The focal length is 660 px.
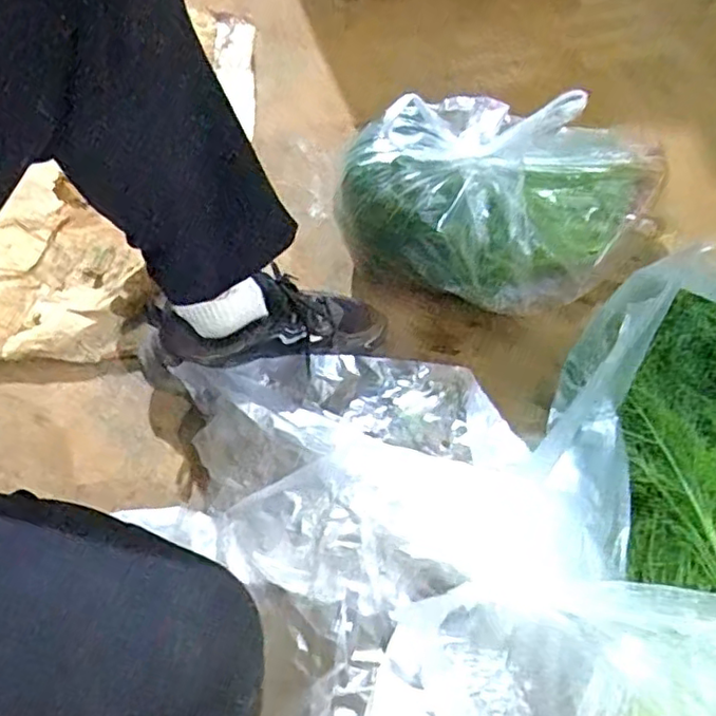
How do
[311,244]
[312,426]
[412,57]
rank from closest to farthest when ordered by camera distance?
1. [312,426]
2. [311,244]
3. [412,57]

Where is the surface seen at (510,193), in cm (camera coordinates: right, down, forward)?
(15.4, -16.6, 66.6)

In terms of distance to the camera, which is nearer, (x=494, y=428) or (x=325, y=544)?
(x=325, y=544)

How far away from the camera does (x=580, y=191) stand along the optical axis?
2.348ft

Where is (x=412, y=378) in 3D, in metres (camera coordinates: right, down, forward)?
(0.055, 0.021, 0.671)

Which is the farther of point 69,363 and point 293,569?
point 69,363

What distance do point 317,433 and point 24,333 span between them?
34.3 centimetres

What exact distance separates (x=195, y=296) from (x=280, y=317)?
9.1cm

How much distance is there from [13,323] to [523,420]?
22.12 inches

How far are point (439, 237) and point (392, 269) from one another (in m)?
0.077

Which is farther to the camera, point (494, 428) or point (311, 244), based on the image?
point (311, 244)

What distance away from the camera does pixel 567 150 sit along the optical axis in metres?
0.686

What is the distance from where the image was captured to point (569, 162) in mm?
695

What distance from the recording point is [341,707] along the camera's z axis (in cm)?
50.5

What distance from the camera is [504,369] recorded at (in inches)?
29.58

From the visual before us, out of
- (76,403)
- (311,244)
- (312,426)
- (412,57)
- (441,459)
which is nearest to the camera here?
(441,459)

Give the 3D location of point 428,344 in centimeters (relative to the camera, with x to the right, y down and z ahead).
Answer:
(8.1, -1.5, 75.9)

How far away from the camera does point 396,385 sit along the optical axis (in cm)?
67.0

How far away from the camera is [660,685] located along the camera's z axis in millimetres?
336

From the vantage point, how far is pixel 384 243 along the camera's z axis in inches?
26.46

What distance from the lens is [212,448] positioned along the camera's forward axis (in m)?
0.622

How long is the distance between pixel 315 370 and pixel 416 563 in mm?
227

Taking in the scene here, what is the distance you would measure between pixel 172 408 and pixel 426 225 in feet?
1.033
